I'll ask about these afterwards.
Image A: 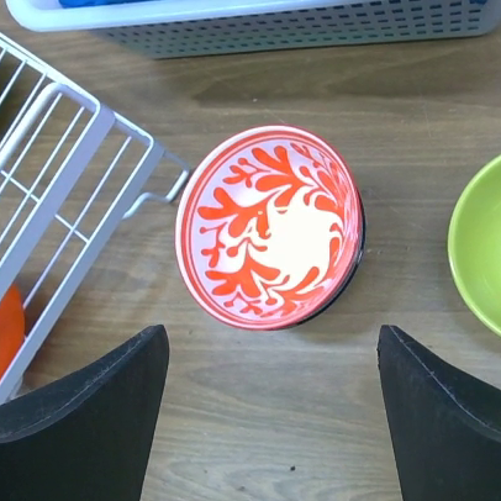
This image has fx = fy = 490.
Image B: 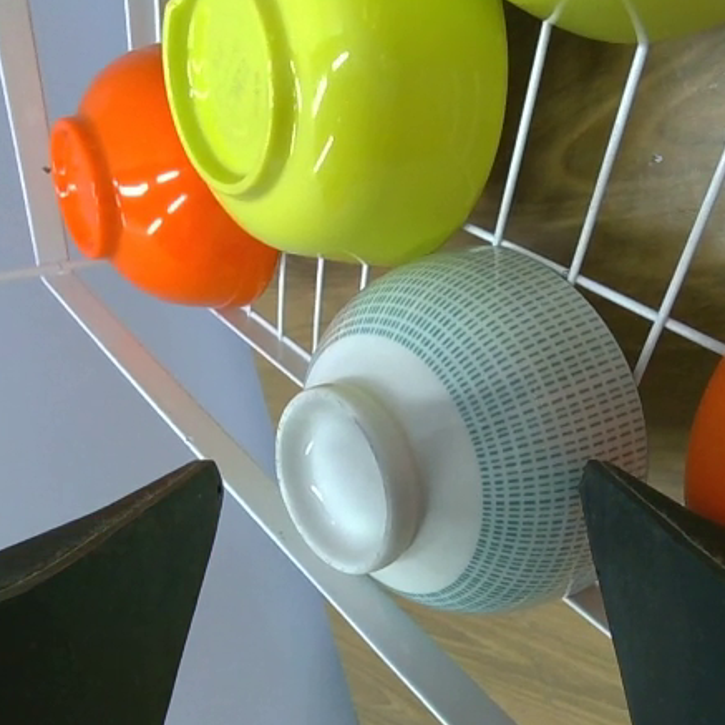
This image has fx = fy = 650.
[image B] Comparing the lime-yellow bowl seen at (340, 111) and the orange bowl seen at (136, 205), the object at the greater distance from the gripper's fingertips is the orange bowl.
